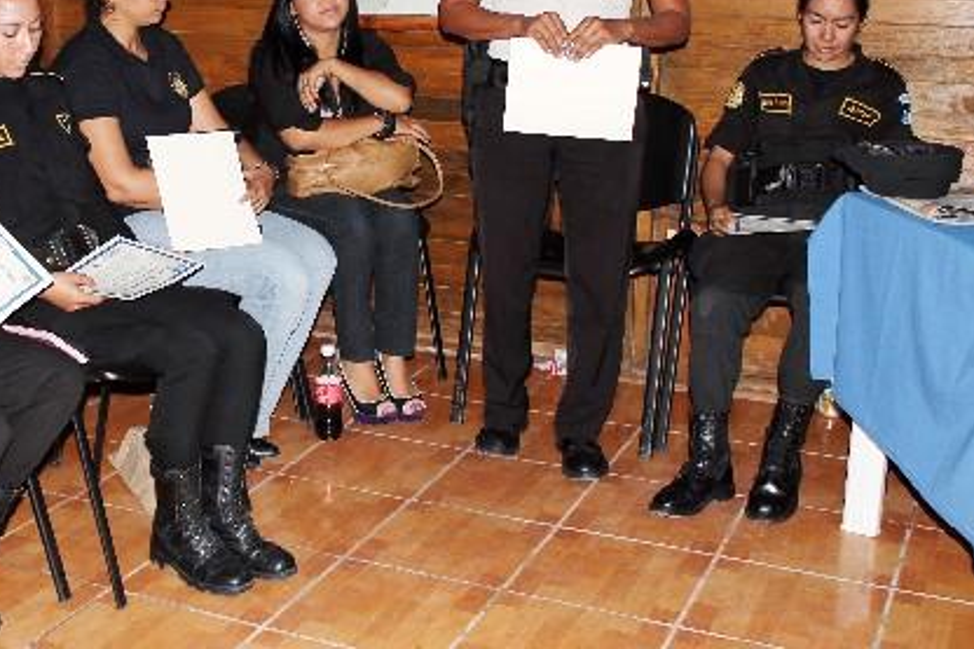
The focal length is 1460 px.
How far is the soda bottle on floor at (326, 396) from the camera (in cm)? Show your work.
Edges: (326, 341), (331, 439)
Physical span: about 25.2 cm
Apparent span = sqrt((331 - 326)^2 + (439 - 341)^2) = 98 px
Distance = focal length * physical span / apparent span = 1460 * 25.2 / 98 = 375.4 cm
